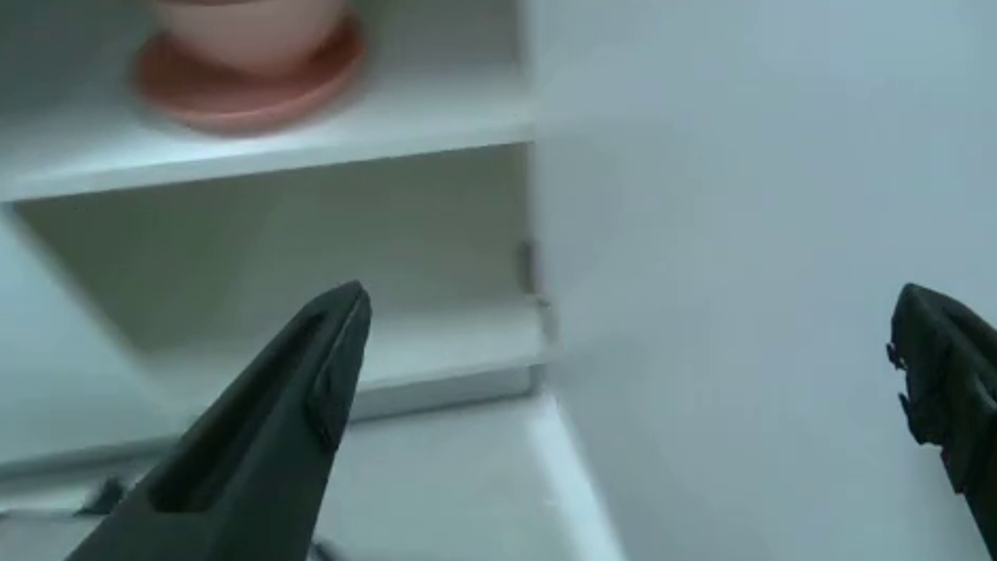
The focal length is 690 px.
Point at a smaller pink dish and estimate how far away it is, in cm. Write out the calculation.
Position in the image: (219, 100)
Endpoints: (139, 89), (356, 72)
Apparent size = sqrt((356 - 139)^2 + (89 - 72)^2) = 218 px
Real size: about 15.1 cm
Distance from the camera = focal length * real size / apparent size = 690 * 15.1 / 218 = 47.8 cm
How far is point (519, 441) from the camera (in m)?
0.800
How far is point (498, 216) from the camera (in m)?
0.811
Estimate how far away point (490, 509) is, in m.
0.756
